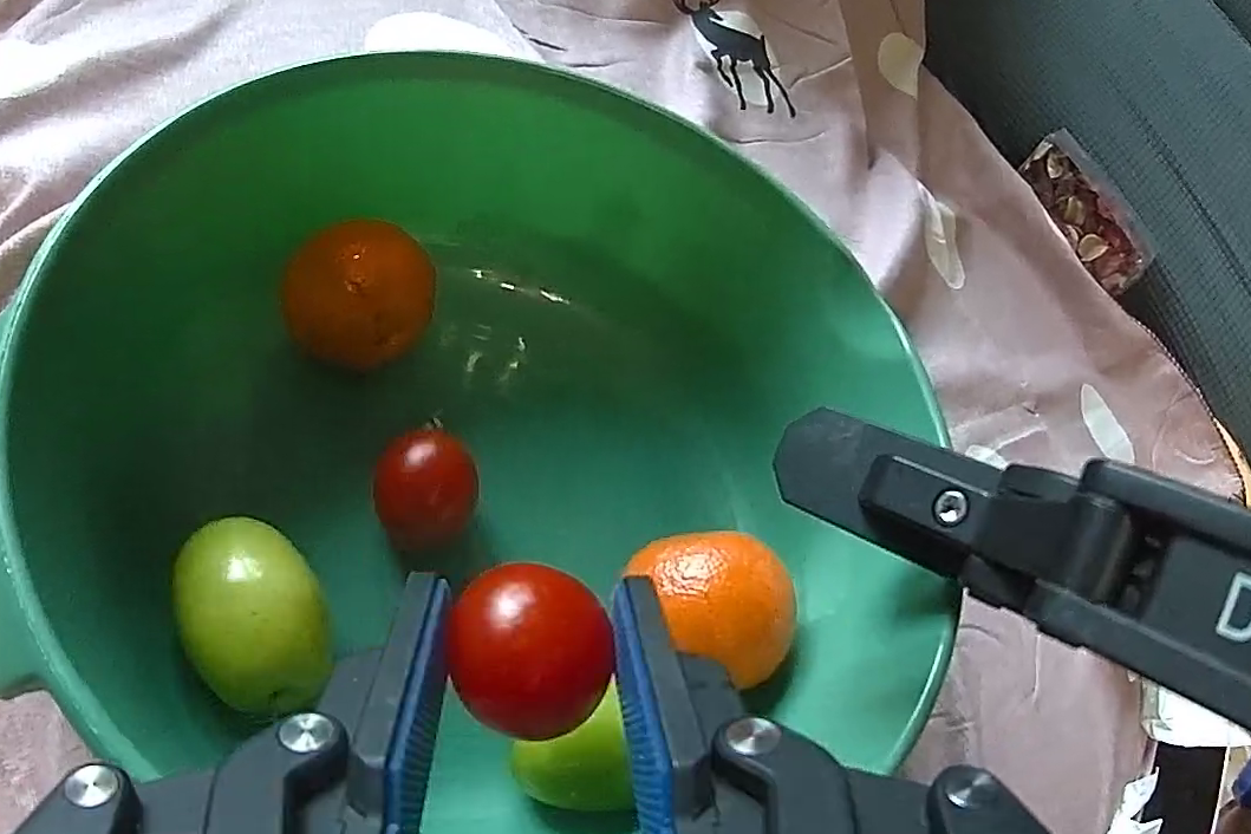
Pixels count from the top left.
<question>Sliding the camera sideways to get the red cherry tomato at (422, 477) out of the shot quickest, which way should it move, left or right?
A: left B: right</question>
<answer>B</answer>
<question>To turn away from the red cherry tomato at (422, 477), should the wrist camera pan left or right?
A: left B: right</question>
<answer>B</answer>
